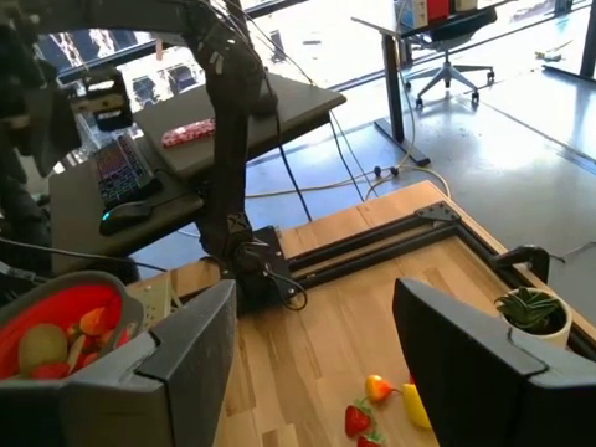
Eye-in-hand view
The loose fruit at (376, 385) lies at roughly 0.51 m from the camera.
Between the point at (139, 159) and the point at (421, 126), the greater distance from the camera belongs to the point at (421, 126).
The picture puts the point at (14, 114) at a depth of 0.32 m.
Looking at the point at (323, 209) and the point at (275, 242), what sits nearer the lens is the point at (275, 242).
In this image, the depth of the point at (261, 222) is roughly 2.43 m.
